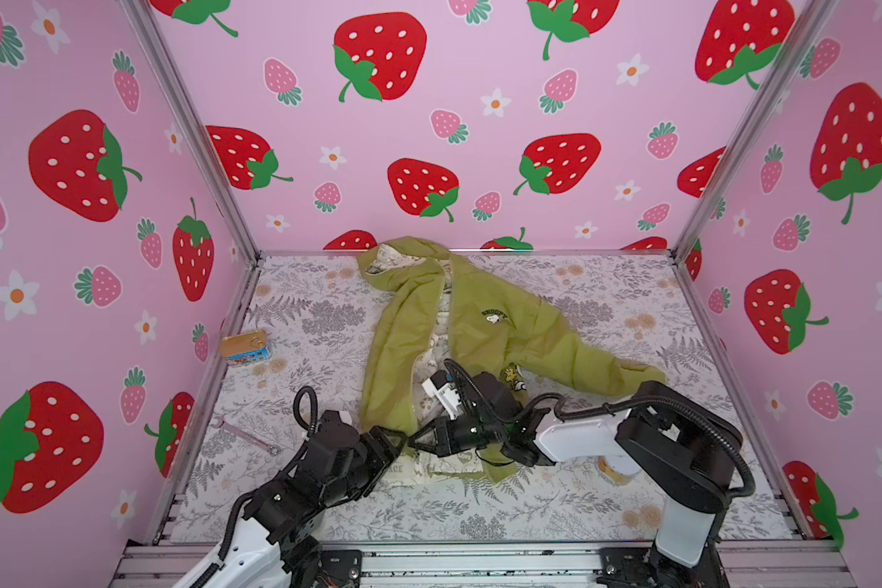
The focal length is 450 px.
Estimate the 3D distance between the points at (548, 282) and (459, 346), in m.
0.322
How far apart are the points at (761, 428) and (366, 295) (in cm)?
94.7
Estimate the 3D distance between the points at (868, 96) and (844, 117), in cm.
5.4
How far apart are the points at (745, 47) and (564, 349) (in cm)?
68.7
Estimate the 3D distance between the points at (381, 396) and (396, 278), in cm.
33.8
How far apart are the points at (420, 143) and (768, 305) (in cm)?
82.5
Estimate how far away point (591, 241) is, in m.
1.256
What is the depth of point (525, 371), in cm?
100.9
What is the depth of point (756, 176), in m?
0.971
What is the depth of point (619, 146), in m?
1.041
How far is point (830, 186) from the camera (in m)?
0.808
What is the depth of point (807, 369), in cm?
84.7
